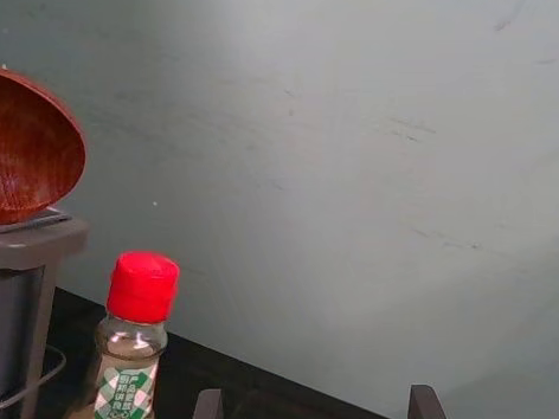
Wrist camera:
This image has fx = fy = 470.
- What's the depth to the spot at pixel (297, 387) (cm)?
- It's about 43.8 cm away.
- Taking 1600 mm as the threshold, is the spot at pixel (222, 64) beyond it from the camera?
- no
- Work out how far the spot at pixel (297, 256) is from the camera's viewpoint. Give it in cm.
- 74.8 cm.
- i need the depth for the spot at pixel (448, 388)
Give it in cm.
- The spot at pixel (448, 388) sits about 72.9 cm away.
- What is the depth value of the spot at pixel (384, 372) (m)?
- Maybe 0.748 m.
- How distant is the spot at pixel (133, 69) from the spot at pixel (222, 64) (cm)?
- It's about 14.9 cm.
